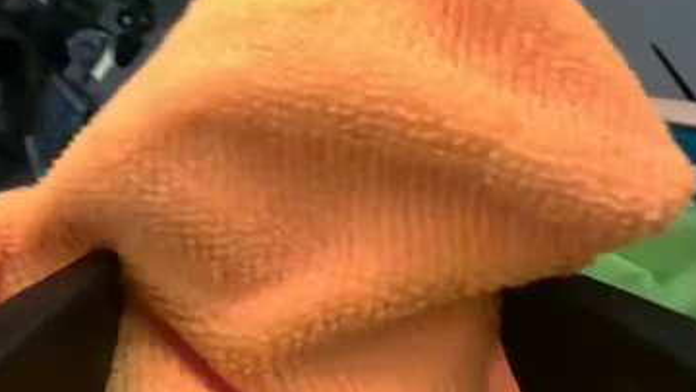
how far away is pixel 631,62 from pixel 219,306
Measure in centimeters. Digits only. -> 171.3
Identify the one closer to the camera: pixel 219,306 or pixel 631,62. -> pixel 219,306
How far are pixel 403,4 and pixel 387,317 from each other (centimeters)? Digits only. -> 4.4
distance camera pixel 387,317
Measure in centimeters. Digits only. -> 9.3
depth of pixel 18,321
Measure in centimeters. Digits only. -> 7.3
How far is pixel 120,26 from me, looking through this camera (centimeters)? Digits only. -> 110.6
